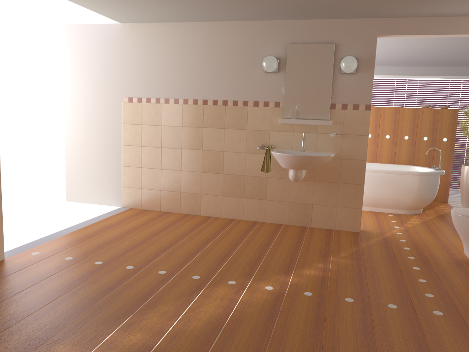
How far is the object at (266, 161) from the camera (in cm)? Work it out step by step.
Edge pixels: (267, 146), (267, 172)
Actual size ≈ 29.2 cm
Apparent size = 172 - 146 = 26 px
Focal length ≈ 410 px
Depth = focal length · actual size / apparent size = 410 · 29.2 / 26 = 460.5 cm
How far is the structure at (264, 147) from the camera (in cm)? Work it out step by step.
Edge pixels: (257, 146), (272, 148)
Actual size ≈ 17.1 cm
Apparent size = √((272 - 257)² + (148 - 146)²) = 15 px
Depth = focal length · actual size / apparent size = 410 · 17.1 / 15 = 467.4 cm
